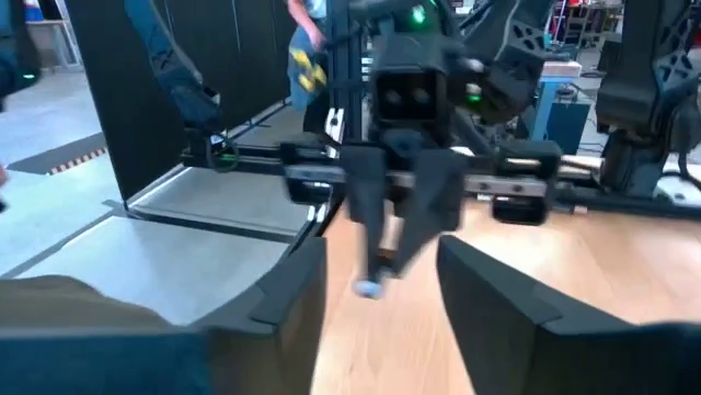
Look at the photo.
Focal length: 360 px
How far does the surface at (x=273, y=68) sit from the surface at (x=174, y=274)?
roughly 2.58 m

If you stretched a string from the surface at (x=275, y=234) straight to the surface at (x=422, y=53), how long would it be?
roughly 1.69 m

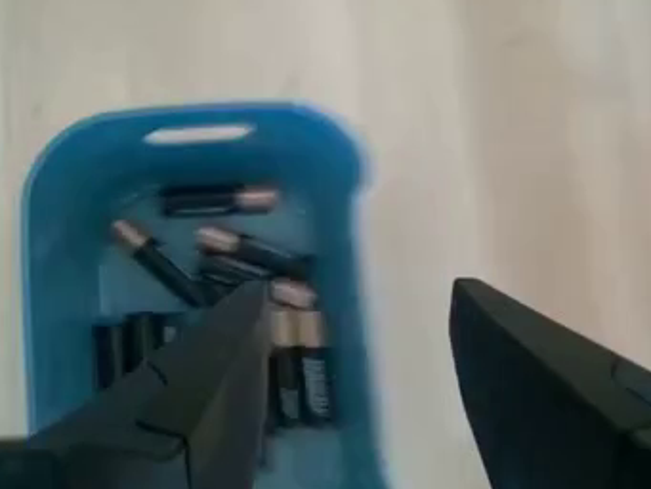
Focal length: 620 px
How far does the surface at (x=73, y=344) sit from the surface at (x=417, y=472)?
roughly 0.14 m

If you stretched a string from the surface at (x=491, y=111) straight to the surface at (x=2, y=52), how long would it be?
roughly 0.20 m

